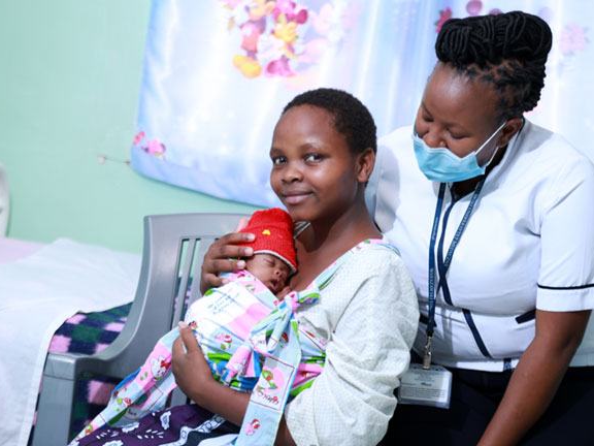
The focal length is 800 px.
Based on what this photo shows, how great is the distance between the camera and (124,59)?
10.7ft

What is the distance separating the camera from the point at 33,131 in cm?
341

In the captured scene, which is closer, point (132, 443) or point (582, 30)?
point (132, 443)

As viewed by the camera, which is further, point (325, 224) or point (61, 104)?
point (61, 104)

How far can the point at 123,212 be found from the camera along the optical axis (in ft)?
11.0

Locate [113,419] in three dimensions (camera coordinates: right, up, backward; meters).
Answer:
(-0.40, -0.43, -1.77)

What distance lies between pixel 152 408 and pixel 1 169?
1.80m

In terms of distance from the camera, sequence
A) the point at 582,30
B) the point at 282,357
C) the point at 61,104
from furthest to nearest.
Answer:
1. the point at 61,104
2. the point at 582,30
3. the point at 282,357

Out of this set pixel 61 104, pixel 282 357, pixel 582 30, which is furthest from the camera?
pixel 61 104

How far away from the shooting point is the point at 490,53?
4.98 feet

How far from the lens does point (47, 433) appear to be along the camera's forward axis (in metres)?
1.82

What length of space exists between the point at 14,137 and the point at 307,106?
7.08 feet

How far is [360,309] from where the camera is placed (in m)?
1.52

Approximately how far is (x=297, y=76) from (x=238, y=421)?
165cm

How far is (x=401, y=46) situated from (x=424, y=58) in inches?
3.7

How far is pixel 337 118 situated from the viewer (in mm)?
1646

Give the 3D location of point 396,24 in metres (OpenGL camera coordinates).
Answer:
(0.35, 0.69, -2.79)

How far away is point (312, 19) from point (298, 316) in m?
1.58

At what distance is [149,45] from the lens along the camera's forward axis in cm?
312

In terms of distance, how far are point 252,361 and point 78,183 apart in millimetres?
2020

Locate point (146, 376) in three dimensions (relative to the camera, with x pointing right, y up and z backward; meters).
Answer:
(-0.33, -0.33, -1.74)

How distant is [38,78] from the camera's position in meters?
3.36
